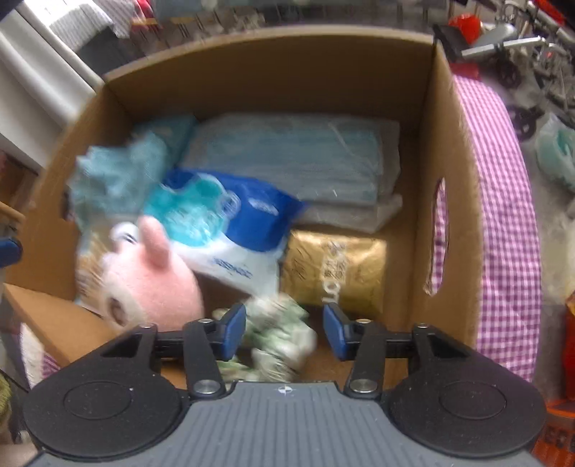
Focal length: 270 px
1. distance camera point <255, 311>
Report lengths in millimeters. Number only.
157
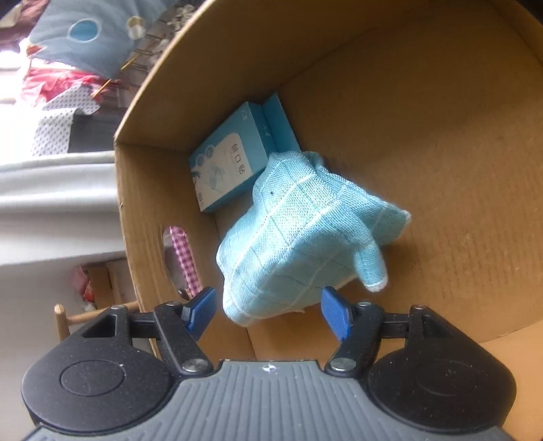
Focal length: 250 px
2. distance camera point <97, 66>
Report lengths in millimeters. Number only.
1148
